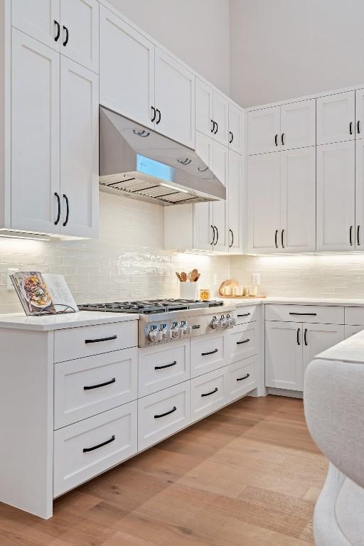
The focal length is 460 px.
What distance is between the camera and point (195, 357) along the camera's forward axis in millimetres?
3404

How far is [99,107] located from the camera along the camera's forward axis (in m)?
3.02

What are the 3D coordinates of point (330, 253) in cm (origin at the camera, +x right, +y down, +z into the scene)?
(148, -19, 463)

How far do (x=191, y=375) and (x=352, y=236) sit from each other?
2192 millimetres

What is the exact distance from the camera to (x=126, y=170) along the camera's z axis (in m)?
2.95

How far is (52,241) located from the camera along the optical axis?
3.07m

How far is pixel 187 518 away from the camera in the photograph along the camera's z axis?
220 centimetres

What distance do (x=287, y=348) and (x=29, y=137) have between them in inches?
119

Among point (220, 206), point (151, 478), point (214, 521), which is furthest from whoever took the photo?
point (220, 206)

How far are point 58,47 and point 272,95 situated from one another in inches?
126

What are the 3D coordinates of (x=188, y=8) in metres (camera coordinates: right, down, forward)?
(0.06, -2.78, 4.89)

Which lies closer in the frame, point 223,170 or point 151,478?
point 151,478

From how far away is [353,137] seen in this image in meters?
4.45

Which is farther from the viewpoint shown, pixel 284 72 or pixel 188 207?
pixel 284 72

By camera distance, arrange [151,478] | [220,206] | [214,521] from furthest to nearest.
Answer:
[220,206], [151,478], [214,521]

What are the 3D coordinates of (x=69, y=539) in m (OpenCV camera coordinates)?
(-0.49, 1.16, 2.02)

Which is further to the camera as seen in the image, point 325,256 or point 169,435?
point 325,256

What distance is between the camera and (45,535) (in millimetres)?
2045

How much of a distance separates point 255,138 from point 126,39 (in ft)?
6.86

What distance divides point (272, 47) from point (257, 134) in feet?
3.97

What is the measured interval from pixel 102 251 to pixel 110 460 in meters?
1.55

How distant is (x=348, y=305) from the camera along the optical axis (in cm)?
414

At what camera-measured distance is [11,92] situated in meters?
2.43
